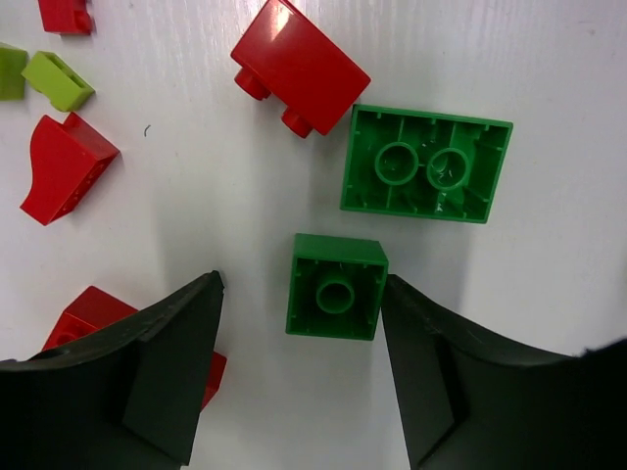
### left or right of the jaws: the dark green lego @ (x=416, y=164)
Right.

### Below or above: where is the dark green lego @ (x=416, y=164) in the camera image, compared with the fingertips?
Above.

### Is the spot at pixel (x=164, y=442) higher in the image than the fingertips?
No.

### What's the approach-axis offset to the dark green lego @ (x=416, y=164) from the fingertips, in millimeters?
~8 mm.

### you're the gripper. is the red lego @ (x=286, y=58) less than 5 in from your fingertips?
Yes.

